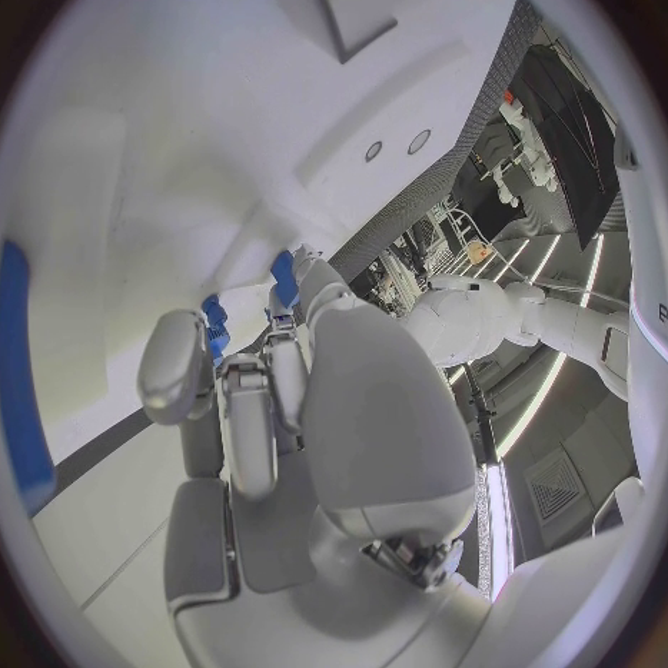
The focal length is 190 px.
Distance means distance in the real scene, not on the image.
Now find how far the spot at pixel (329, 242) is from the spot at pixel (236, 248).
0.11m
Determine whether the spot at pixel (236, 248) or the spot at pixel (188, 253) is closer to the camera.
the spot at pixel (188, 253)
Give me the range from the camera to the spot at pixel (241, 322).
0.20m
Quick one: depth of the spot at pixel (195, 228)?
0.06m
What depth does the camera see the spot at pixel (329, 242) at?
0.18m
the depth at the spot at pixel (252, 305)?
0.18m
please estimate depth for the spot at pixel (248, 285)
0.14m
